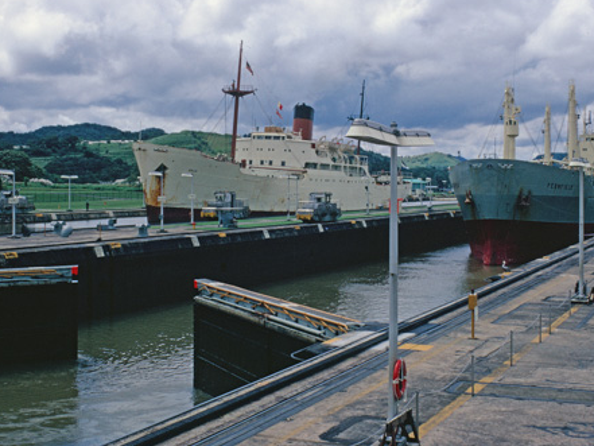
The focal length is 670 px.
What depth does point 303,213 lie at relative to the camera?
2235 inches

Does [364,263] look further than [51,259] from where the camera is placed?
Yes

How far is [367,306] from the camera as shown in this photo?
35455 millimetres

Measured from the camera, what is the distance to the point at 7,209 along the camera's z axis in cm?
6161

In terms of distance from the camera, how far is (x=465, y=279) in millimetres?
45697

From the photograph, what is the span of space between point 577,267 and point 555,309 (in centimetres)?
1321

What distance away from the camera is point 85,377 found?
879 inches

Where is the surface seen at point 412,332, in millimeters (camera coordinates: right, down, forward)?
(3367, 3158, 19558)

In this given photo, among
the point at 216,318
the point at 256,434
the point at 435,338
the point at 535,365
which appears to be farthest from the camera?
the point at 216,318

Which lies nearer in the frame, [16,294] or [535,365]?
[535,365]

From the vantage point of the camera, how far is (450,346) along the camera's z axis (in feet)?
57.4

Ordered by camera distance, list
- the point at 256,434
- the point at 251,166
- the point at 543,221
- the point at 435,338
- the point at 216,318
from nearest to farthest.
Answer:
the point at 256,434
the point at 435,338
the point at 216,318
the point at 543,221
the point at 251,166

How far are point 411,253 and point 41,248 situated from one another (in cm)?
4162

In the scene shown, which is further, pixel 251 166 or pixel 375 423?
pixel 251 166

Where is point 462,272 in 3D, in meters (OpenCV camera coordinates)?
(12.25, 3.66, 49.56)

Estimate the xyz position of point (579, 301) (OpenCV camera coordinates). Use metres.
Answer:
(9.93, 2.73, 23.54)

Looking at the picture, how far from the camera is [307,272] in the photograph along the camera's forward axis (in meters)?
51.0

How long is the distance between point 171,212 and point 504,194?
1227 inches

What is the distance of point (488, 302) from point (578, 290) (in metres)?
3.15

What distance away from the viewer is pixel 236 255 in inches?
1733

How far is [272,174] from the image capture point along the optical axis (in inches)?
2917

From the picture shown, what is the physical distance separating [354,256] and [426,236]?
56.2 ft

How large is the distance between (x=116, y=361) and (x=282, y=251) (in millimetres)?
25065
